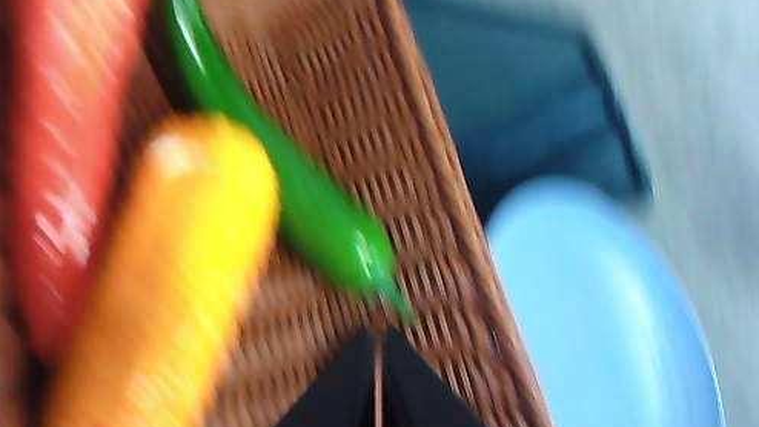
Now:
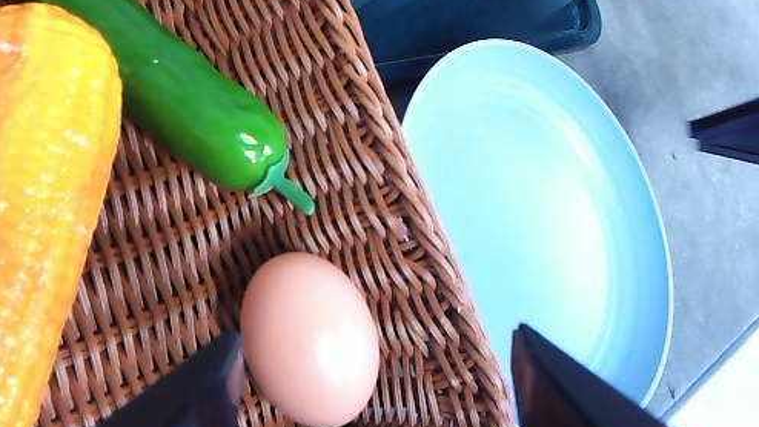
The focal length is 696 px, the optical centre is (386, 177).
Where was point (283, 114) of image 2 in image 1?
[386, 228]
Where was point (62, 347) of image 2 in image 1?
hidden
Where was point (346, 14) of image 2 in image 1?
[448, 149]
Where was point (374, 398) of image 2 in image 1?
out of view
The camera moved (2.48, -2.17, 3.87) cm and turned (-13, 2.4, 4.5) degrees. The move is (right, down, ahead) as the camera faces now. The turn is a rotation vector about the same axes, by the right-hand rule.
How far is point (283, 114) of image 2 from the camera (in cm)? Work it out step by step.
Match in image 1: (386, 228)
Lens distortion: small
With the camera's turn undone = (386, 228) rotated by (13, -2.4, -4.5) degrees = (354, 70)
Shift in x = 354 - 283 = 71 px
Pixels from centre = 354 - 386 = -32 px
Depth = (focal length · move right - pixels from centre · move ahead) / shift = (696 · 2.48 - (-32) · 3.87) / 71 = (1726.08 - (-123.84)) / 71 = 1849.92 / 71 = 26.1 cm
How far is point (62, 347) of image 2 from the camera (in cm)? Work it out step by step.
Match in image 1: hidden, so can't triangulate
Estimated depth ≈ 21.2 cm
